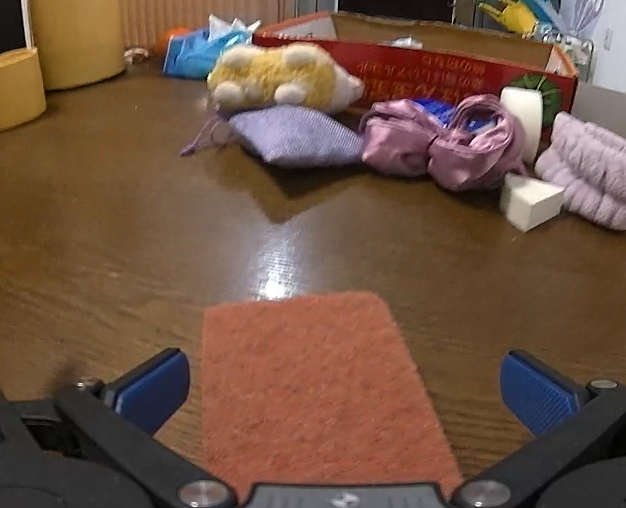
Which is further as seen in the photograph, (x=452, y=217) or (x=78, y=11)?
(x=78, y=11)

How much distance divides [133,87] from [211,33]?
0.125 m

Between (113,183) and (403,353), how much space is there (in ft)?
0.868

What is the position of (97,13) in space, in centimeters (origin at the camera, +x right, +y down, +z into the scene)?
(-29.4, -31.7, 53.8)

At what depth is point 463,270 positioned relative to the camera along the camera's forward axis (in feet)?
0.816

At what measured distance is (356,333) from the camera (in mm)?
165

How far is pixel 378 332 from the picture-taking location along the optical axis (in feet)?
0.543

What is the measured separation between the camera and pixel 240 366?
0.152 meters

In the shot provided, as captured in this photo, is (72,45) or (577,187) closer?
(577,187)

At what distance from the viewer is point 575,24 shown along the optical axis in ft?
6.760

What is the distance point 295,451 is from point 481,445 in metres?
0.077

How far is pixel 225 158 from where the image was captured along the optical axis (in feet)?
1.193

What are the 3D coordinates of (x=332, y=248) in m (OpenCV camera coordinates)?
(0.011, -0.003, 0.264)

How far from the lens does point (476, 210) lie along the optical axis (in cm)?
30.1

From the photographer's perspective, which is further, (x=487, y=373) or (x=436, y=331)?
(x=436, y=331)

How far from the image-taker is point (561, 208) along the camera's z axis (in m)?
0.303

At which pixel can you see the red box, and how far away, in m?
(443, 60), 0.399 m

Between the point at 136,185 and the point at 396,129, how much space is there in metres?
0.189
